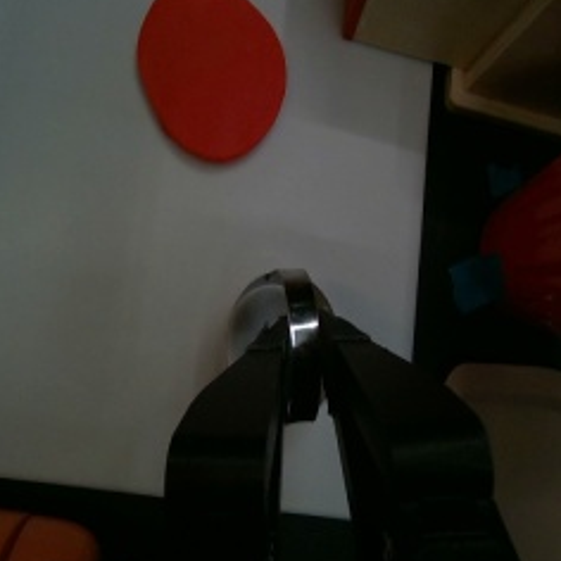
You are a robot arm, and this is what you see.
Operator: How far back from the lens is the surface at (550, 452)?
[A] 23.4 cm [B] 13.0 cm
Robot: A
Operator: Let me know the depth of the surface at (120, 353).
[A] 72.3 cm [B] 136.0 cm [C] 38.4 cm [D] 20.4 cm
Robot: D
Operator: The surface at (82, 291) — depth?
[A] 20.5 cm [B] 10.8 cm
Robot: A
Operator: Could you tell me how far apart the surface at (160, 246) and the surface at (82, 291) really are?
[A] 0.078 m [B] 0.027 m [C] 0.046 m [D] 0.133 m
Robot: C
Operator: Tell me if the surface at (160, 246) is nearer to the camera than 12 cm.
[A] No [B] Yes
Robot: A
